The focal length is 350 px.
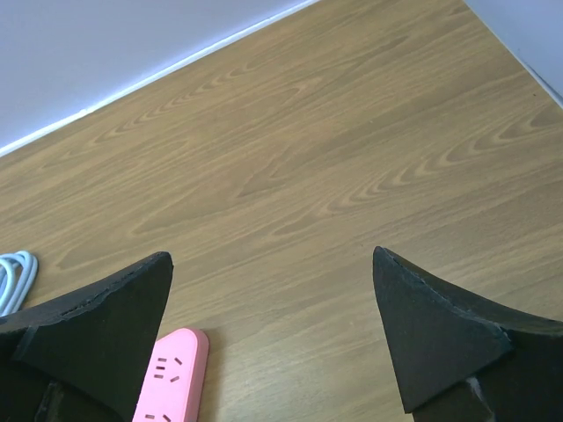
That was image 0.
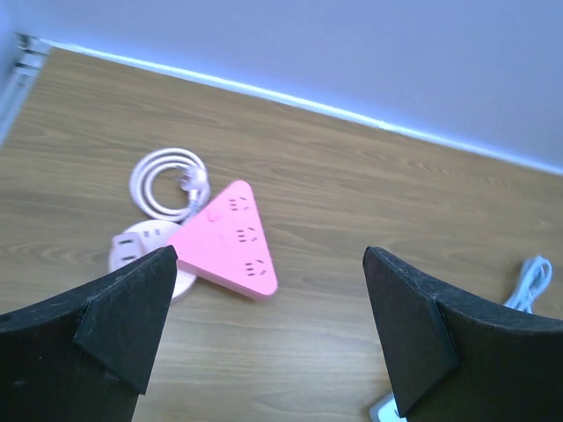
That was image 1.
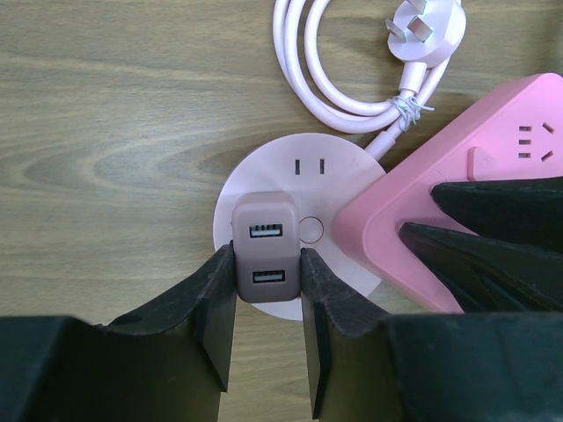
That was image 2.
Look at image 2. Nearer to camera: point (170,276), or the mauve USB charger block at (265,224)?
The mauve USB charger block at (265,224)
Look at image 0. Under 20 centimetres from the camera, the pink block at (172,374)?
No
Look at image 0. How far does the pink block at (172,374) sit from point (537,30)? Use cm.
Roughly 46.2 centimetres
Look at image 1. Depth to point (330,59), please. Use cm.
Roughly 53.5 centimetres
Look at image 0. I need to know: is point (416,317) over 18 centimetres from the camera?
No
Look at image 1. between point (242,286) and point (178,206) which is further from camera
Point (178,206)
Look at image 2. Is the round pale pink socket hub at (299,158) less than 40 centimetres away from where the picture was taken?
Yes
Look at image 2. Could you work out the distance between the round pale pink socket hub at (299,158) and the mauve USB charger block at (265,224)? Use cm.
Roughly 5.6 centimetres
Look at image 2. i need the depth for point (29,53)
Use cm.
Roughly 17.5 centimetres
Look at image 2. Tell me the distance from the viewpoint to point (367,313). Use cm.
Roughly 7.6 centimetres
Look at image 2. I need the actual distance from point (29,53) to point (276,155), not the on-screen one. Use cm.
Roughly 13.8 centimetres
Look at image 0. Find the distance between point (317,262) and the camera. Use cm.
Roughly 31.8 centimetres
